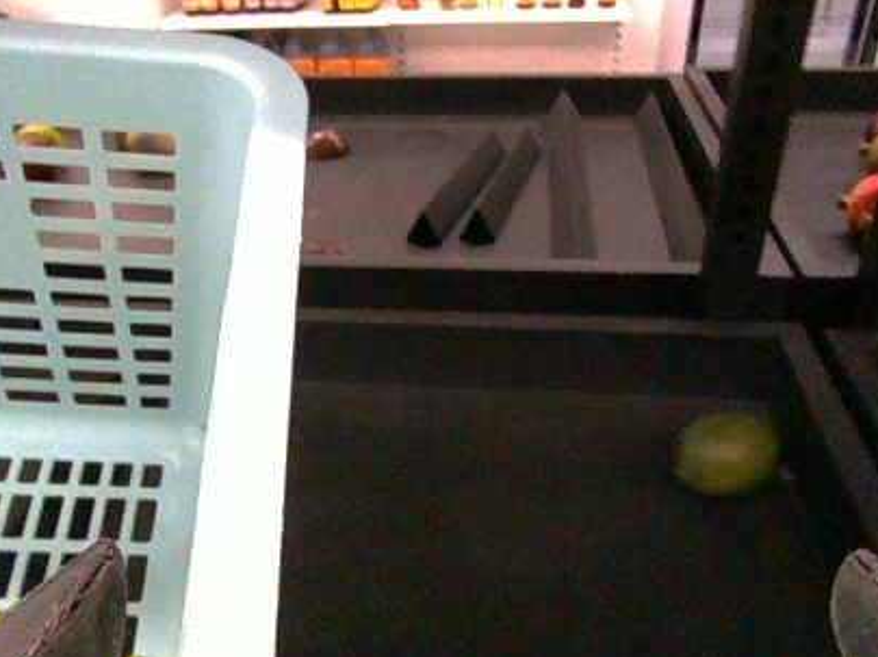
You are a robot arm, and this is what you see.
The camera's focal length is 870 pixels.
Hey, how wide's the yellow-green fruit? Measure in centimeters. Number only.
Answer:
8.4
